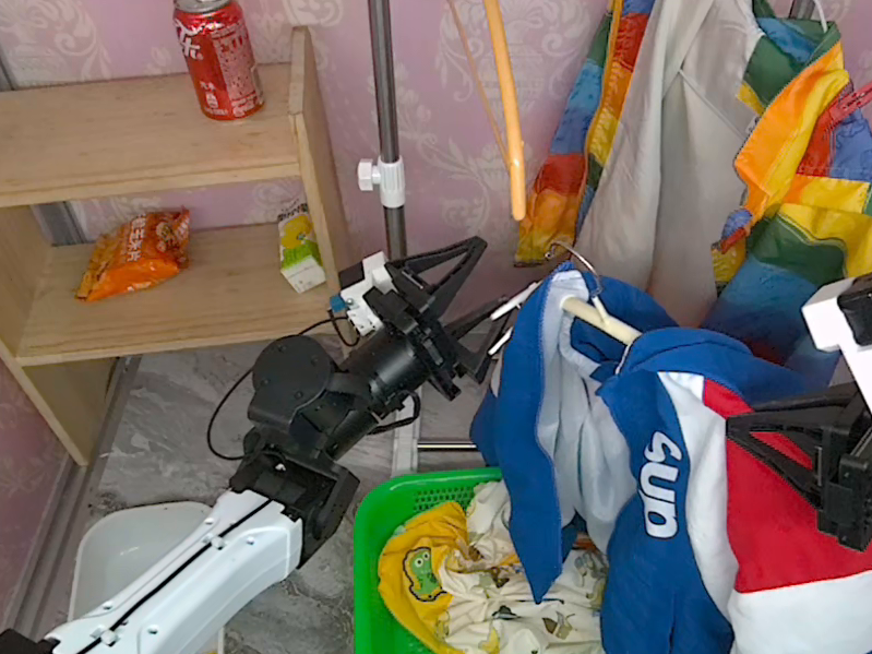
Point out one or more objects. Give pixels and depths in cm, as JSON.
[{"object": "red soda can", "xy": [223, 63], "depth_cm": 76.8}]
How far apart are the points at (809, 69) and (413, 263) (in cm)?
36.8
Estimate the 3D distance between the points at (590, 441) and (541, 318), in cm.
19.5
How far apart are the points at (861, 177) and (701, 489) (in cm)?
30.6
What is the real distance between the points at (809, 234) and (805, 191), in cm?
3.8
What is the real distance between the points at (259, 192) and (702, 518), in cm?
76.0
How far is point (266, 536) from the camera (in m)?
0.565
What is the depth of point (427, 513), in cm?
96.1
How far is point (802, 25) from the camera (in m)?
0.694
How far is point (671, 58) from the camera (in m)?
0.796
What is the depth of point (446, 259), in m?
0.644
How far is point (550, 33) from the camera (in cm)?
91.3
